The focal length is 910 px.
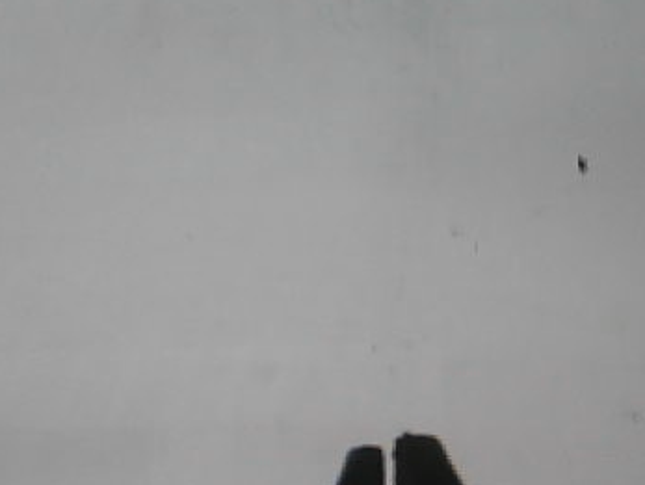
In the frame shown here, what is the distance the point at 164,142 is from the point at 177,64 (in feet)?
0.135

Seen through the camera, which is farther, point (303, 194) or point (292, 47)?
point (292, 47)

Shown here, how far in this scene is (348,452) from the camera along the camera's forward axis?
0.323 metres

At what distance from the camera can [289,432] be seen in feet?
1.083

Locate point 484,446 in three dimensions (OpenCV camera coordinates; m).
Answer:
(0.057, 0.072, 0.317)

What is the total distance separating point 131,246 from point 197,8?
0.122 metres

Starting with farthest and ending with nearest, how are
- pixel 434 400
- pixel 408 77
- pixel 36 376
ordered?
pixel 408 77 > pixel 36 376 > pixel 434 400

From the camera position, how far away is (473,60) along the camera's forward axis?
1.293ft

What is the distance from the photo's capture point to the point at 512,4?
1.328 ft

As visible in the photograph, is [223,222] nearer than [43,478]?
No

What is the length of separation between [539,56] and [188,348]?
0.628ft

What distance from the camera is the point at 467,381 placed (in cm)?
32.8

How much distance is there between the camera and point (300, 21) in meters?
0.416

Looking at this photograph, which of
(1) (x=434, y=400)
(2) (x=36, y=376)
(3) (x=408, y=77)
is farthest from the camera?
(3) (x=408, y=77)

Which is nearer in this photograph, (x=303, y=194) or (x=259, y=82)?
(x=303, y=194)

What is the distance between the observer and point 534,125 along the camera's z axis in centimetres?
37.5

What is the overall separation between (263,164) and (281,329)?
75 mm

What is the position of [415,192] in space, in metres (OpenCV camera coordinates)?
(0.038, -0.020, 0.368)

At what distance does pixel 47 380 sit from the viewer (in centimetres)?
35.3

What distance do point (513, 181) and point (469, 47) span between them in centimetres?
7.0

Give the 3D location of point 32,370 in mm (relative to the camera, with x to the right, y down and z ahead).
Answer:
(-109, 49, 356)

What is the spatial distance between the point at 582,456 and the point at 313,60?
0.204 metres

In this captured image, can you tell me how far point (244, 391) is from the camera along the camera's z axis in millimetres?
340
